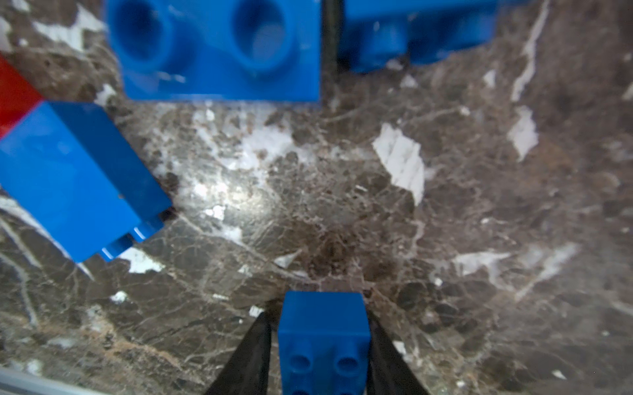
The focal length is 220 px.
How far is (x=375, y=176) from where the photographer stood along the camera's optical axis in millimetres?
77

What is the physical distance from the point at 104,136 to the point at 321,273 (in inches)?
3.40

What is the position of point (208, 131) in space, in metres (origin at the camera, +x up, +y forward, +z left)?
(0.021, 0.075, 0.036)

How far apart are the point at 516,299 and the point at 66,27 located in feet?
0.597

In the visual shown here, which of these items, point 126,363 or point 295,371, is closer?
point 295,371

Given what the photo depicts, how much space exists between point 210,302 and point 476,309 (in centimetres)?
11.4

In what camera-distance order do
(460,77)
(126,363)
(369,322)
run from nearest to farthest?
(460,77) < (369,322) < (126,363)

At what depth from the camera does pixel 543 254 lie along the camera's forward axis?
0.276ft

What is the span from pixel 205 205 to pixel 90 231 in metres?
0.034

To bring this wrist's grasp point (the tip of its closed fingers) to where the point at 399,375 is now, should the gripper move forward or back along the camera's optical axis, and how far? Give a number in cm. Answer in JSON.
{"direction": "back", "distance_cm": 3.3}

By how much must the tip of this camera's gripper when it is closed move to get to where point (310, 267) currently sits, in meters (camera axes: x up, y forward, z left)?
(0.024, -0.005, 0.002)

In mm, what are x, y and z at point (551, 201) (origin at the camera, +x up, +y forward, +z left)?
(-1, 78, -83)

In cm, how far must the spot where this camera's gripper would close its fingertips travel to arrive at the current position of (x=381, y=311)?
2.9

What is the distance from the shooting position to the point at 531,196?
7.7cm

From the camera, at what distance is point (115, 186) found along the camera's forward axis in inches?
2.62

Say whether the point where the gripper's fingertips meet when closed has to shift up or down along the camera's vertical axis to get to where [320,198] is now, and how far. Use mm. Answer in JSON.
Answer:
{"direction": "up", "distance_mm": 50}

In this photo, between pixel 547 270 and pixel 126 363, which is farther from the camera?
pixel 126 363

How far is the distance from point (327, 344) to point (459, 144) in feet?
0.251

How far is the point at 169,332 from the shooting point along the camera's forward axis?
10.4cm

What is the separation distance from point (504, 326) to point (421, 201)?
68 mm

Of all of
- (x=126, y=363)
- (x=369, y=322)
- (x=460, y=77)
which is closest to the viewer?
(x=460, y=77)

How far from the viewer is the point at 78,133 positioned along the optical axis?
6.4cm

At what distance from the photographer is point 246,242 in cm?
8.7

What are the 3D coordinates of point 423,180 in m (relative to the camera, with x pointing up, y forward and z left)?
(0.006, 0.077, -0.038)

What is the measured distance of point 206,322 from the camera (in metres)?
0.101

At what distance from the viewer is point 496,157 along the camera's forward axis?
7.4cm

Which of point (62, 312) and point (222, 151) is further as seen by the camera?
point (62, 312)
